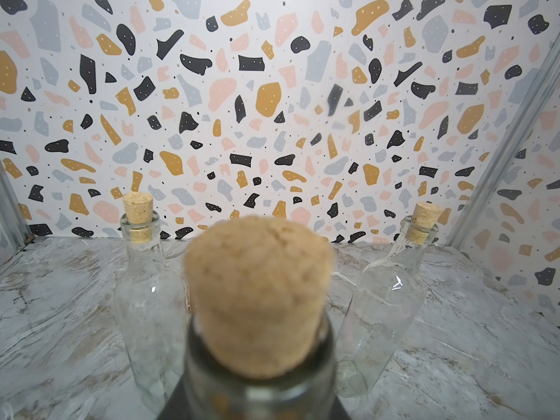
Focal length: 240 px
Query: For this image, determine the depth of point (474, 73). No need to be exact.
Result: approximately 59 cm
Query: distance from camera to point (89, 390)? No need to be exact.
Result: approximately 28 cm
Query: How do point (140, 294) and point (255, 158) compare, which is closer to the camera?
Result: point (140, 294)
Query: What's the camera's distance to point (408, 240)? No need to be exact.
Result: approximately 25 cm
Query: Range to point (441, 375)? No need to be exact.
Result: approximately 40 cm
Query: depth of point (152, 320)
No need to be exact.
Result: approximately 20 cm
